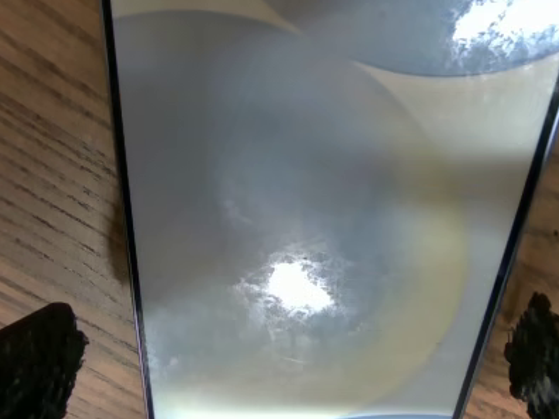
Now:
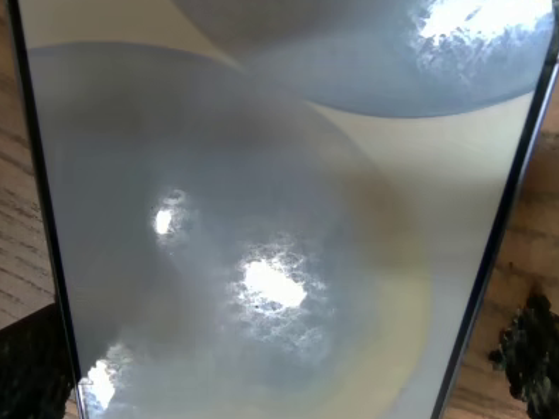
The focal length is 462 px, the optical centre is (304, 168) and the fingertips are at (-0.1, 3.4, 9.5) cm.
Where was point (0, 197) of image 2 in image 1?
[92, 157]
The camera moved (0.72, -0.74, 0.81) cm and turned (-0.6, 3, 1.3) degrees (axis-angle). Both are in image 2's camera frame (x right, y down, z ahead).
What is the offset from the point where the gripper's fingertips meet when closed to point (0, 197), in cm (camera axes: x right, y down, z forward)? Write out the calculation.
In image 1: (92, 157)
Lens distortion: small
Without the rotation = (92, 157) rotated by (0.6, -3, -1.3) degrees = (62, 157)
Disparity in x = 62 - 0 = 62 px
Pixels from centre = 62 - 304 = -242 px
Depth = (focal length * move right - pixels from centre * move ahead) / disparity = (462 * 0.72 - (-242) * 0.81) / 62 = (332.64 - (-196.02)) / 62 = 528.66 / 62 = 8.5 cm
Right of the camera = (x - centre x) * depth / focal length = (0 - 304) * 8.5 / 462 = -5.6 cm
Down from the camera = (y - centre y) * depth / focal length = (197 - 168) * 8.5 / 462 = 0.5 cm
Offset = (right, down, depth) - fingertips = (-5.6, 0.5, 8.5) - (-0.1, 3.4, 9.5) = (-5.5, -2.9, -1.0) cm
Is that point where the fingertips would close? no
